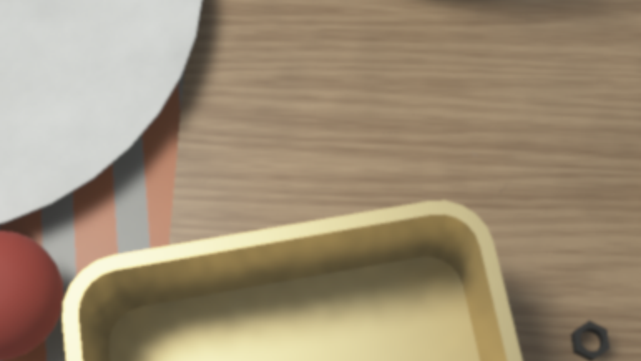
What depth does the camera see point column 73, row 4 at? A rough figure will do. -> 0.59 metres
I'd like the distance from the camera to the nut near column 582, row 348. A rough figure will do. -> 0.52 metres
What distance separates point column 480, row 345 from the camera? A rough figure will do. -> 0.52 metres
How far is point column 85, row 24 from where the picture was taken? A rough figure will do. -> 0.59 metres
Point column 319, row 44 is how far from the nut near column 582, row 348? A rough figure will do. -> 0.21 metres
Range to point column 389, row 257? A rough figure will do. -> 0.53 metres
